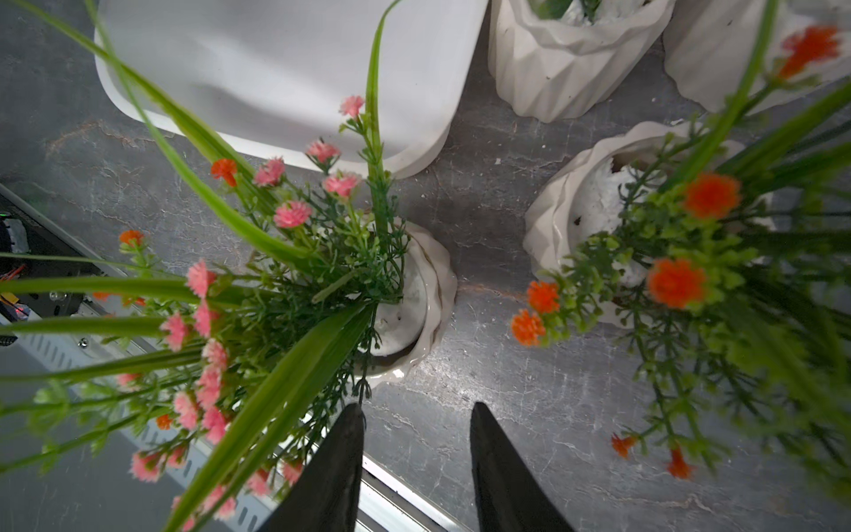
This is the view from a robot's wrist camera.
Query: Does the orange-flowered pot located at (566, 221) sit on the left-hand side of the gripper in this picture?
Result: no
Query: How far in the gripper's pointing direction does the orange-flowered pot located at (566, 221) lie beyond the fingertips? Round it.
Result: 7 cm
Query: Homework: given the wrist camera view, must the robot's hand move up or down to point directly at the orange-flowered pot located at (566, 221)?
Result: up
Query: Estimate the gripper-frame move that brings the fingertips to the pink pot located at (423, 294). Round it.
Result: 0 cm right / 0 cm up / 7 cm forward
